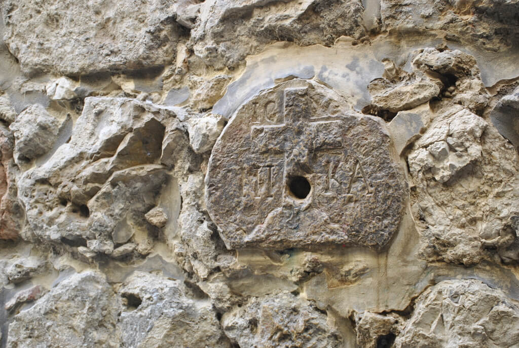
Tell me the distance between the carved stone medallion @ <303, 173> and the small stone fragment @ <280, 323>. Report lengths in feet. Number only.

1.0

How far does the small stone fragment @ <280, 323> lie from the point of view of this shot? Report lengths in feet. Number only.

5.0

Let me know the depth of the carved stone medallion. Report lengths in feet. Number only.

5.0

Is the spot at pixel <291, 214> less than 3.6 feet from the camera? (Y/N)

N

